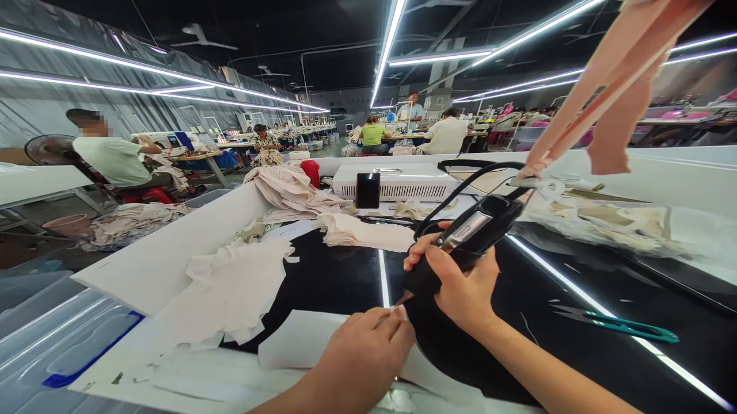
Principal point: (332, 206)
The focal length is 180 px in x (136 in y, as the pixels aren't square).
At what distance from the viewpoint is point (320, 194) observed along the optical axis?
23.85 inches

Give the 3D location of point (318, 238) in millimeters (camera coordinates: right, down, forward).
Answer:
(-39, 116, 492)

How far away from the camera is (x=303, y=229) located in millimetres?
491

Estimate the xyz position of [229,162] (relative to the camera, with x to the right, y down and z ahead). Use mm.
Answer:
(-1574, -901, 2703)

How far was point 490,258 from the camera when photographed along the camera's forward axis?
179 mm

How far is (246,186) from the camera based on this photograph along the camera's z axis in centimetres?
55.9

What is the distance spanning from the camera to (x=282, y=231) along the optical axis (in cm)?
48.8

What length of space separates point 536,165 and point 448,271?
12.4cm

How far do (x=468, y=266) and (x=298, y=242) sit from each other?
0.384 m

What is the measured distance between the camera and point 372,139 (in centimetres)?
274.3

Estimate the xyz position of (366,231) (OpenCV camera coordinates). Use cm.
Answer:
(7.6, 7.5, 40.6)

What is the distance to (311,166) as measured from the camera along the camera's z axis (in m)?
0.695

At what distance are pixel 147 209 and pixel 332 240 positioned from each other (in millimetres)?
1615

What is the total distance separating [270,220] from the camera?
1.815ft

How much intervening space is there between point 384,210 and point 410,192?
14.2cm

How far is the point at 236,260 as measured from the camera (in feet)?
1.229
